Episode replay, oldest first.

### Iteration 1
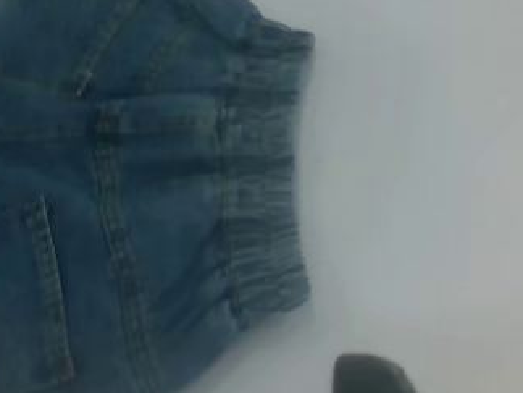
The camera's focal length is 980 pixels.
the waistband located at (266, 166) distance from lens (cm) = 56

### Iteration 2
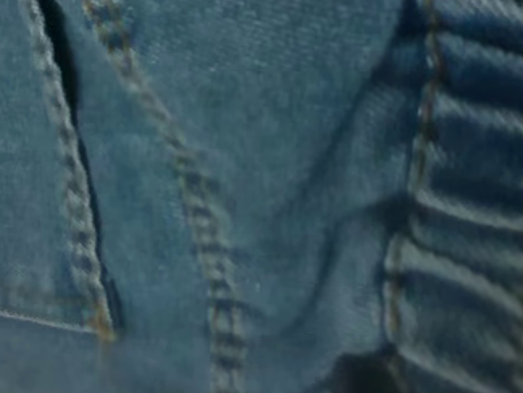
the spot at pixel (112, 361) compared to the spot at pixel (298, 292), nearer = spot at pixel (298, 292)
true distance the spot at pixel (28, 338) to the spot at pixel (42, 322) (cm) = 1
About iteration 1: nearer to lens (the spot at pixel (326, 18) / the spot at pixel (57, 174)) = spot at pixel (57, 174)
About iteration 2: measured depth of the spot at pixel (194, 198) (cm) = 19
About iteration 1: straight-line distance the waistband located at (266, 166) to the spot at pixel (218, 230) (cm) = 5
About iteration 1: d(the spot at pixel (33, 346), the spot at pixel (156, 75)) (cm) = 21
